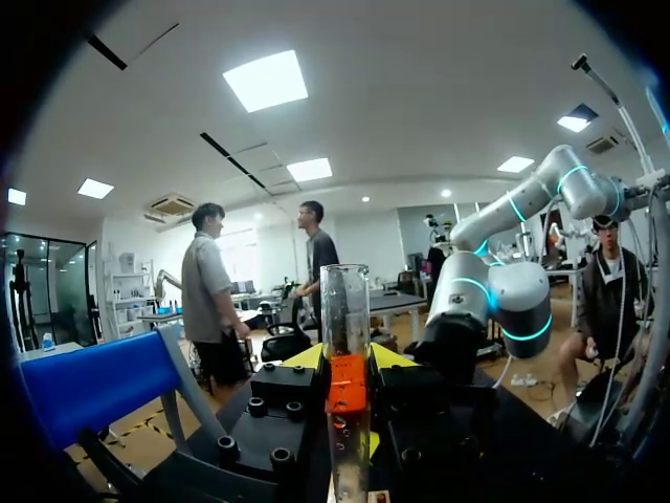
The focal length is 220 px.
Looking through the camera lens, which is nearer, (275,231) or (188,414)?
(188,414)

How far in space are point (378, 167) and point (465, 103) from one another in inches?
71.74

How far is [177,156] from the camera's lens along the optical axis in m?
1.862

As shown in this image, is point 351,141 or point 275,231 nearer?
point 351,141

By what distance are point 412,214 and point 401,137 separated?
119.17 inches

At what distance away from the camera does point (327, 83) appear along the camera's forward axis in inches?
57.67

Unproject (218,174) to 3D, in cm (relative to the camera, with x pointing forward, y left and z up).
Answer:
(260.6, 180.9, 124.6)

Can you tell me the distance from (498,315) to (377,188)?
3.958 metres

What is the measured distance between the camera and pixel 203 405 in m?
0.188

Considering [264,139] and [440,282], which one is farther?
[264,139]

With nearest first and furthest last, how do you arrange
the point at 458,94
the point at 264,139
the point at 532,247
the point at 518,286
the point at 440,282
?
the point at 518,286
the point at 440,282
the point at 458,94
the point at 264,139
the point at 532,247

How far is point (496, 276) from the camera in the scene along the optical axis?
0.304 metres

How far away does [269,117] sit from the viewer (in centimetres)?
179.4

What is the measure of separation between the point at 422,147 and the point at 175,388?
10.992ft

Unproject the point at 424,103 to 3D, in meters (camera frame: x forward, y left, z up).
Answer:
(1.761, -0.812, 1.643)

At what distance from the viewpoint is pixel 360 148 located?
269.0 centimetres

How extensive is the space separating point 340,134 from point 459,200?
405.4cm

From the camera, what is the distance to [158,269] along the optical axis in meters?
3.585

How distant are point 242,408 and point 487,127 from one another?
3.355 m

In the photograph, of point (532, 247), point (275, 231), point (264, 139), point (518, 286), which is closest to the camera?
point (518, 286)

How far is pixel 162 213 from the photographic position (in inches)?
123.97

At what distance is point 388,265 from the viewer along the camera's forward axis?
5.223 meters

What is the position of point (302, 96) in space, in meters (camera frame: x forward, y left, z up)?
(1.524, 0.382, 1.444)
